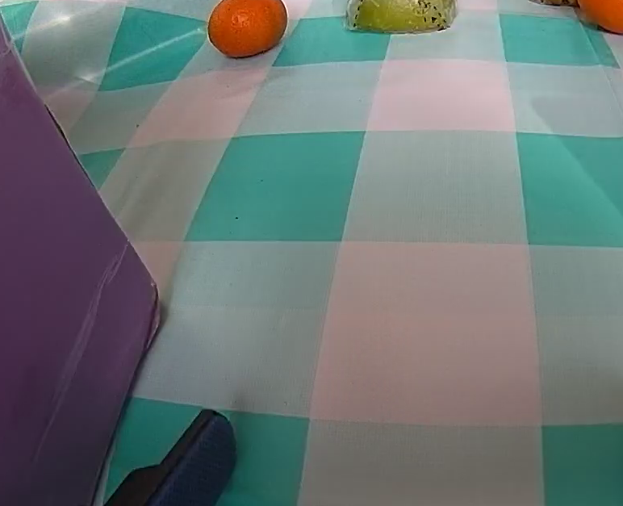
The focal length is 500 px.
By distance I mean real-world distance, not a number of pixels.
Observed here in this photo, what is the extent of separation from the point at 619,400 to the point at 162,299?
5.32 inches

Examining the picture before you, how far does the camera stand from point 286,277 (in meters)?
0.15

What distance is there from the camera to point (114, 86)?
10.41 inches

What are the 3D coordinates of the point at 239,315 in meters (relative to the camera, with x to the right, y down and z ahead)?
(-0.021, 0.018, 0.144)

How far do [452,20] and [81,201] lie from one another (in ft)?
0.69

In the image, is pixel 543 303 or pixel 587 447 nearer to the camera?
pixel 587 447

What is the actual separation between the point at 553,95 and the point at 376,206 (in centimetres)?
9.5

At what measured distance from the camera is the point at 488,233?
0.470 ft

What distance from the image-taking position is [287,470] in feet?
0.37

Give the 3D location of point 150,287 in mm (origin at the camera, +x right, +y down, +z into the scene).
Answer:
(-49, 10, 144)

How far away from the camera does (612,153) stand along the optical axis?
6.09 inches

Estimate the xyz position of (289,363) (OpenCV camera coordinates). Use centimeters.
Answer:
(-0.6, 2.9, 13.0)

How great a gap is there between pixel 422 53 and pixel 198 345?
166mm

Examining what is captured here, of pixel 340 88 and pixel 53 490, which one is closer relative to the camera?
pixel 53 490

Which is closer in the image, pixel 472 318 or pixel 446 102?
pixel 472 318

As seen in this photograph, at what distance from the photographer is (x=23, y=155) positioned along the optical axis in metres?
0.09

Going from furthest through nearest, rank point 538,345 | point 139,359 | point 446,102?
point 446,102
point 139,359
point 538,345

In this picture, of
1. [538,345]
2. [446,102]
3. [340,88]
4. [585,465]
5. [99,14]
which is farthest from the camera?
[99,14]

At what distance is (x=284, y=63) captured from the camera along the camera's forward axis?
0.24 m

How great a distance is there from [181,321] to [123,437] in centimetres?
3.9

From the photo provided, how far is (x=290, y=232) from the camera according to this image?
0.526 feet

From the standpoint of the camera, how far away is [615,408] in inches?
3.94

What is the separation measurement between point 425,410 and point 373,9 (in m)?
0.20
